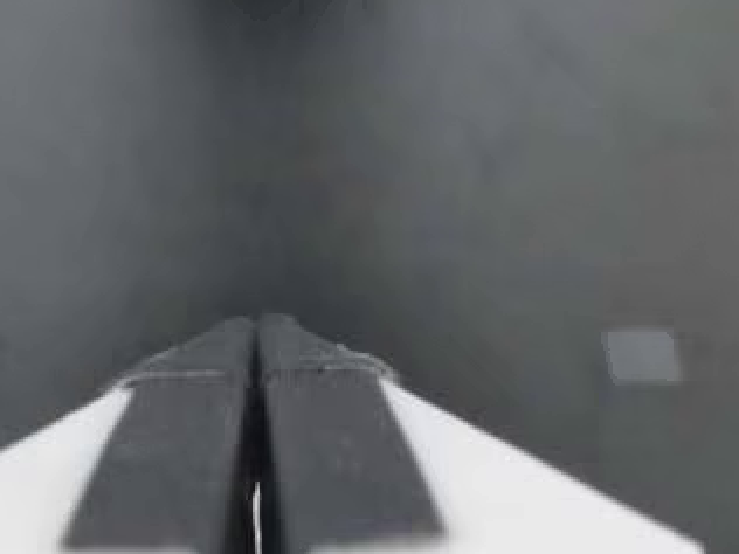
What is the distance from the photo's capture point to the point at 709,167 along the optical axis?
45.2 cm

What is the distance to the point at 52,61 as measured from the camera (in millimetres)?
468

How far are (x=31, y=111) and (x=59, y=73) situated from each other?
1.9 centimetres

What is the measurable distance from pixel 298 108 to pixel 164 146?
0.044 meters

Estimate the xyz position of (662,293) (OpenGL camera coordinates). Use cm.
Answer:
(8.0, -0.5, -41.6)

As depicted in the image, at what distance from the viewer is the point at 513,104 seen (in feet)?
1.531

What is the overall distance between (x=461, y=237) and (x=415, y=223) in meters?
0.014

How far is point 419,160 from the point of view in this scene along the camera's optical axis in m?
0.447

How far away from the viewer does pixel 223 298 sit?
1.331 feet

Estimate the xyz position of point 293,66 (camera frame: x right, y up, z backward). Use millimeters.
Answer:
(-24, 67, -473)

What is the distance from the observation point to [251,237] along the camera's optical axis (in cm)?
42.2

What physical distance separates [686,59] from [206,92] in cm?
15.4

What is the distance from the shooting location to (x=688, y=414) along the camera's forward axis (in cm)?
38.8

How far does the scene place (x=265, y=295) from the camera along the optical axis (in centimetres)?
40.7

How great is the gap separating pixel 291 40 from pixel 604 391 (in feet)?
0.535

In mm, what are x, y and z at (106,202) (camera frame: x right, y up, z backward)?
(-76, 22, -427)

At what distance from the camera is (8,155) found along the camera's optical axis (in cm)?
43.9

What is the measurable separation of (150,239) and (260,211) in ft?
0.108
